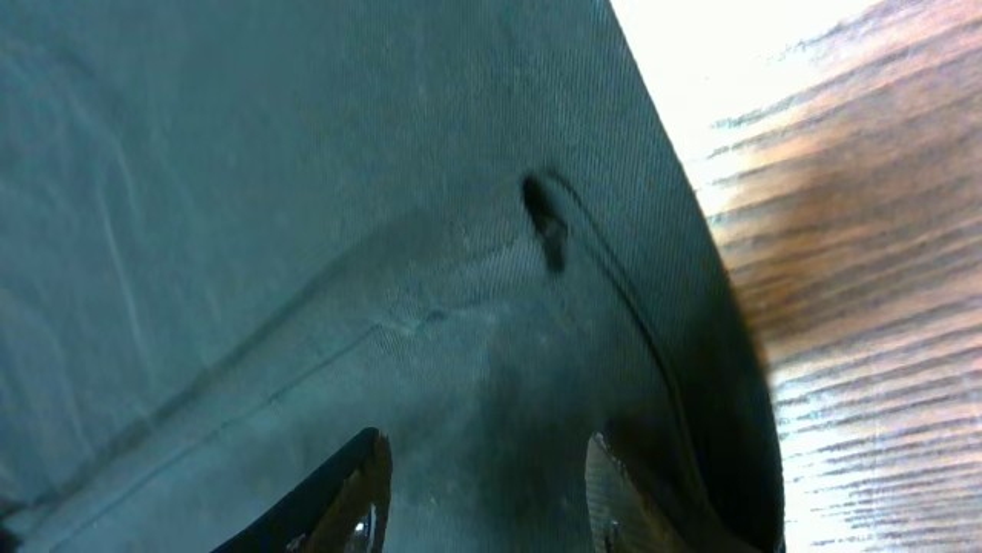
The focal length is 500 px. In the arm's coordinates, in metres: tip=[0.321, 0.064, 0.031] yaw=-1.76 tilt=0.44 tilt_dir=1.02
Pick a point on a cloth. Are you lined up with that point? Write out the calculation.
Cloth: pixel (284, 284)
Going straight down, the gripper lands at: (547, 371)
Error right in the picture ≈ -0.091 m
Error up in the picture ≈ 0.011 m
Picture right, in the arm's axes = (cos(yaw), sin(yaw)) = (cos(-1.76), sin(-1.76)) = (-0.188, -0.982)
Picture up, in the arm's axes = (-sin(yaw), cos(yaw)) = (0.982, -0.188)
Move = error right × picture right + error up × picture up = -0.091 × (-0.188, -0.982) + 0.011 × (0.982, -0.188) = (0.028, 0.087) m
Goal = tip + move = (0.321, 0.064) + (0.028, 0.087) = (0.349, 0.151) m
Length of the move = √(0.028² + 0.087²) = 0.091 m
Lined up (within 0.02 m)? 0.091 ≥ 0.02, so no
